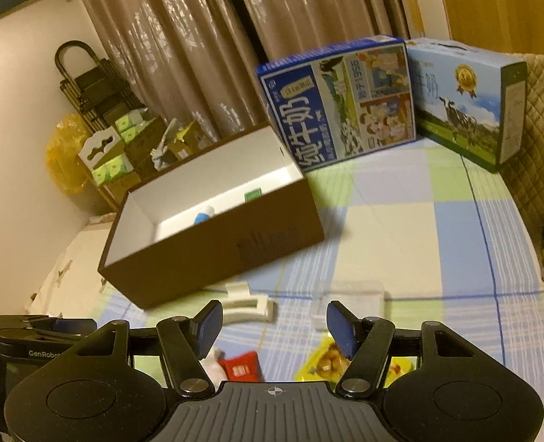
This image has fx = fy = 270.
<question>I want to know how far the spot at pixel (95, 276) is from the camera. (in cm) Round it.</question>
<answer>Around 107 cm.</answer>
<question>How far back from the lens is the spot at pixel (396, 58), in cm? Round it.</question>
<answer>Depth: 40 cm.</answer>
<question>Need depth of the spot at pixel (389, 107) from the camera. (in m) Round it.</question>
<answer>0.46 m or so.</answer>
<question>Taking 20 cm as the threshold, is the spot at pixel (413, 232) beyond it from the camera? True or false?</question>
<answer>true</answer>
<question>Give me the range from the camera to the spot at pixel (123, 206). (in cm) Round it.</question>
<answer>Its depth is about 50 cm.</answer>
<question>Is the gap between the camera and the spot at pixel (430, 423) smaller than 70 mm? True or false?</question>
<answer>true</answer>
